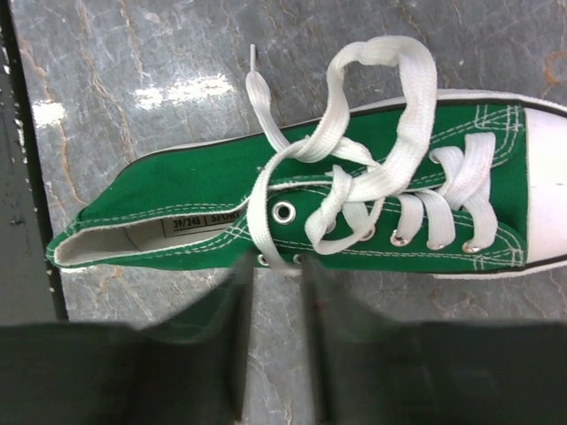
**Question:** In this picture, the green canvas sneaker @ (444, 181) is left of the gripper or right?
**Answer:** right

**Question:** How far are the pincers' tips from the white toe cap @ (546, 128) in millimeters?
**Answer:** around 131 mm

**Question:** In the direction the fingers point, how far is the green canvas sneaker @ (444, 181) ahead of the jaws in millimeters?
**Answer:** around 21 mm

